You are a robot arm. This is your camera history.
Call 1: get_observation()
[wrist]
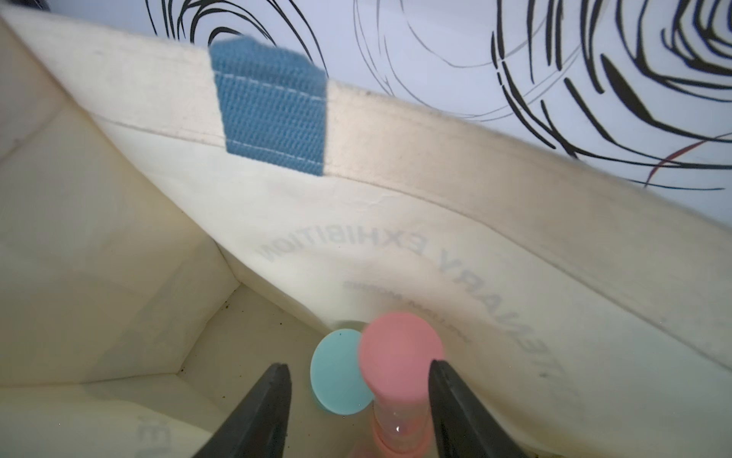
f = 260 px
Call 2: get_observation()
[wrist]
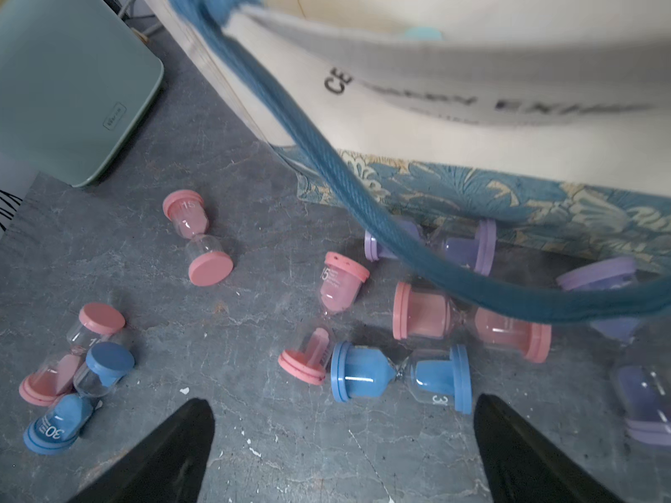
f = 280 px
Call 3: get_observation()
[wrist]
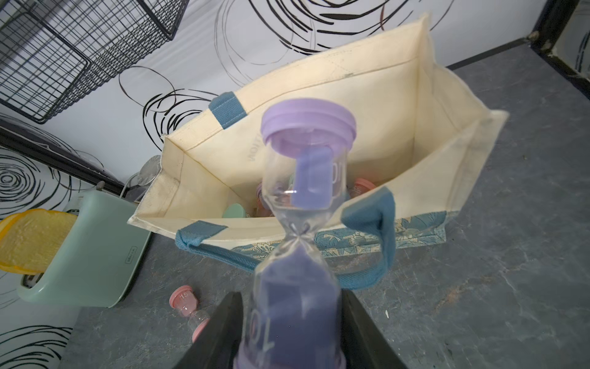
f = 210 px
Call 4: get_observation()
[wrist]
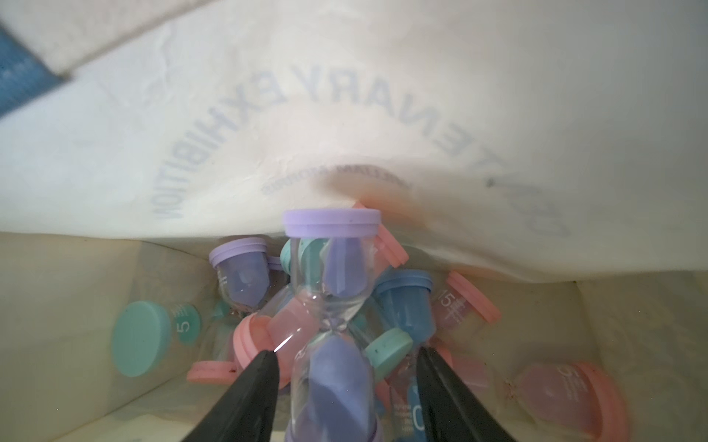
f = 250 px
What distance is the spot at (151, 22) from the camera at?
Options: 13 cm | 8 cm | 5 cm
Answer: 5 cm
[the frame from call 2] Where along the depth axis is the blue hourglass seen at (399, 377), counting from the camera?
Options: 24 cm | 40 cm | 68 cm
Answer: 24 cm
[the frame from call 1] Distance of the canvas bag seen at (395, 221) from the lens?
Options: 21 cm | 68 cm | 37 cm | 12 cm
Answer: 12 cm
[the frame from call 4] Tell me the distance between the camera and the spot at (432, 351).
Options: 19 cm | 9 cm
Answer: 9 cm
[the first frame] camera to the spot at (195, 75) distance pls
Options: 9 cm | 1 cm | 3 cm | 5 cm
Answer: 9 cm
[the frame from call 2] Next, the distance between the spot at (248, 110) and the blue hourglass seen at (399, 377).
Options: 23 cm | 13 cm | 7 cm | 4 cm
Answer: 23 cm
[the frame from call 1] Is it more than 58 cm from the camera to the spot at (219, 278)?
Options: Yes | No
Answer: No
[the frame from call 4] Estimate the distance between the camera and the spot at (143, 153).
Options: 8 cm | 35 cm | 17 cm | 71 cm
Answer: 8 cm
